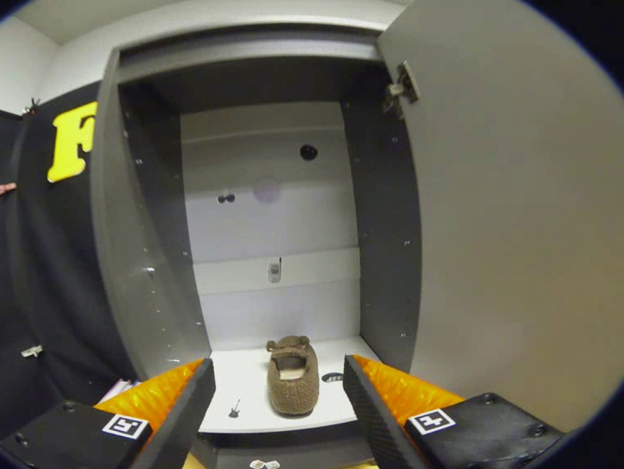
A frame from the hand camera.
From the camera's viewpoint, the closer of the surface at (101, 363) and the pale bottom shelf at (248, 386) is the pale bottom shelf at (248, 386).
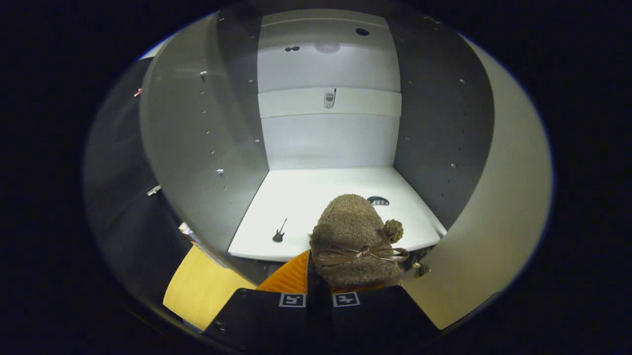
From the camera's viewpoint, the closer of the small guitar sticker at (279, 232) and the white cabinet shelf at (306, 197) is the small guitar sticker.
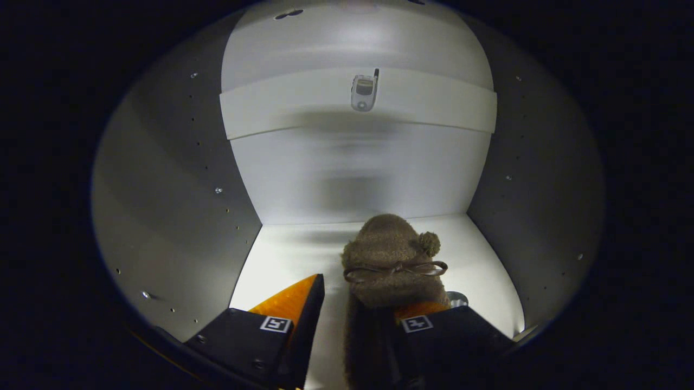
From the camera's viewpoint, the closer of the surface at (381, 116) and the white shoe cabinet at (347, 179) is the surface at (381, 116).
